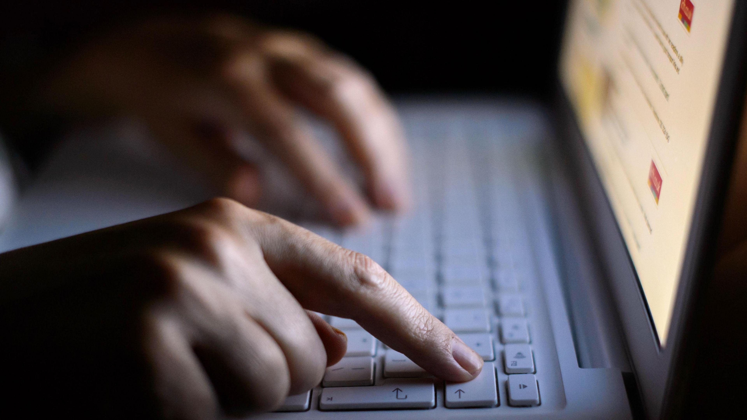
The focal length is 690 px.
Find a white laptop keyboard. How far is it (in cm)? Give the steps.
Position in the image: (446, 282)
Edge pixels: (415, 408), (484, 141)
Apparent size = sqrt((484 - 415)^2 + (408 - 141)^2) = 276 px
Actual size: about 11.6 cm
Distance = focal length * actual size / apparent size = 690 * 11.6 / 276 = 29.0 cm
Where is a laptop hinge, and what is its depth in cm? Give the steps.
Position in the image: (583, 279)
Edge pixels: (551, 157), (607, 366)
Apparent size = sqrt((607 - 551)^2 + (366 - 157)^2) = 216 px
Actual size: about 9.0 cm
Distance = focal length * actual size / apparent size = 690 * 9.0 / 216 = 28.8 cm
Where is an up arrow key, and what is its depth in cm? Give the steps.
Position in the image: (473, 390)
Edge pixels: (444, 403), (495, 381)
Apparent size = sqrt((495 - 444)^2 + (403 - 381)^2) = 56 px
Actual size: about 1.8 cm
Distance = focal length * actual size / apparent size = 690 * 1.8 / 56 = 22.2 cm
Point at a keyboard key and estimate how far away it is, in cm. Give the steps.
Position in the image: (380, 395)
Edge pixels: (319, 400), (434, 392)
Apparent size = sqrt((434 - 319)^2 + (400 - 392)^2) = 115 px
Actual size: about 3.8 cm
Distance = focal length * actual size / apparent size = 690 * 3.8 / 115 = 22.8 cm
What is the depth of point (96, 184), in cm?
36.7
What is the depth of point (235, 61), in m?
0.399
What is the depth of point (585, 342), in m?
0.257
